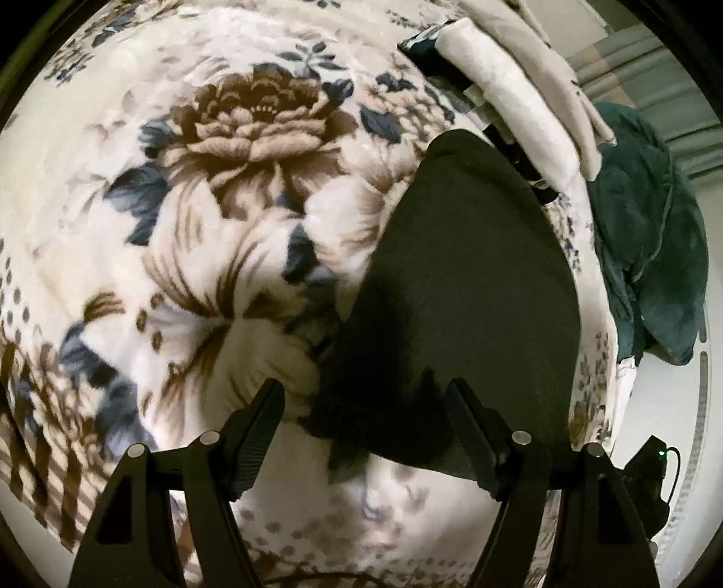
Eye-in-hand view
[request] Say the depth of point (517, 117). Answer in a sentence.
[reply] The camera is separated from point (517, 117) by 22.8 cm.
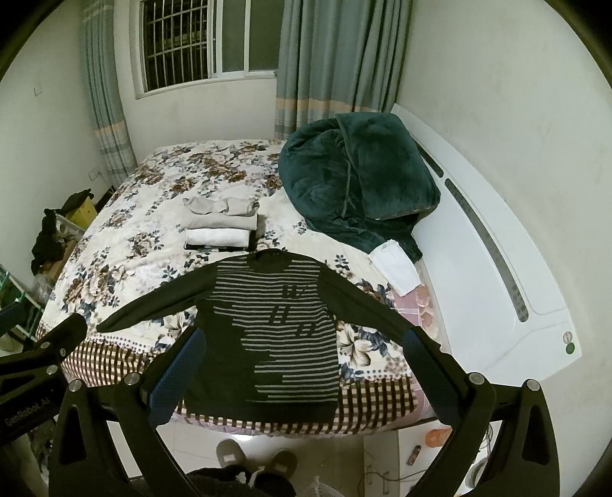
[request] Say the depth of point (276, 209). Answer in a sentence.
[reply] The camera is separated from point (276, 209) by 105.5 cm.
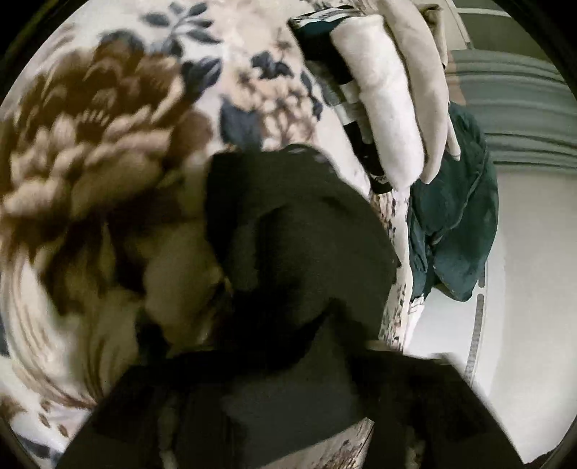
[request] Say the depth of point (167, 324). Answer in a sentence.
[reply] The camera is separated from point (167, 324) by 10.3 cm.
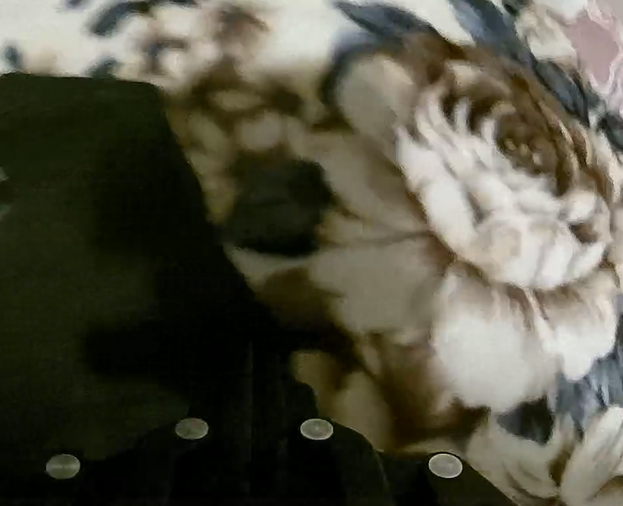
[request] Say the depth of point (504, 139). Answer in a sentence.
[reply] The camera is separated from point (504, 139) by 19.8 cm.
